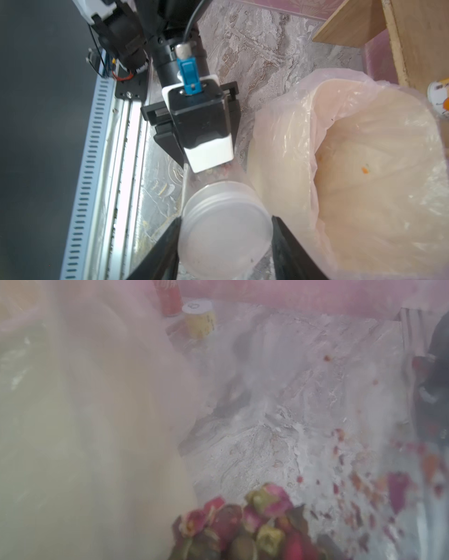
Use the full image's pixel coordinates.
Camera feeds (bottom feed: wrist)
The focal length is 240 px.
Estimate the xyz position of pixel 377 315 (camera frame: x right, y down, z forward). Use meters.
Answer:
(0.424, -0.272, 0.589)

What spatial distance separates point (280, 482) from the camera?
324 millimetres

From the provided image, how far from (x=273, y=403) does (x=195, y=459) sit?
160 millimetres

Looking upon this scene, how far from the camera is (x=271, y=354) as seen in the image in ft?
1.65

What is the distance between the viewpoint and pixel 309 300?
0.65 m

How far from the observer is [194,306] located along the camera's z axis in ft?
1.84

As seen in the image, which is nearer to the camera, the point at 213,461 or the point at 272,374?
the point at 213,461

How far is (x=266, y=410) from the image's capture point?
0.41m

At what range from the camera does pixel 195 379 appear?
493mm

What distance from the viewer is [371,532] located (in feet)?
0.86

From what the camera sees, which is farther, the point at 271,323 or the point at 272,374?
the point at 271,323

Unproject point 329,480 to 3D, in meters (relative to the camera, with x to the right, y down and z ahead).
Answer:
(0.146, 0.078, 0.311)

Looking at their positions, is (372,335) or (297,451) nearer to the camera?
(297,451)

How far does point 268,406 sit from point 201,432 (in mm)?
123

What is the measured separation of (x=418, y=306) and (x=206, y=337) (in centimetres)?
54.8

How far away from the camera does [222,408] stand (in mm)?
428

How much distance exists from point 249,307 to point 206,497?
0.52m
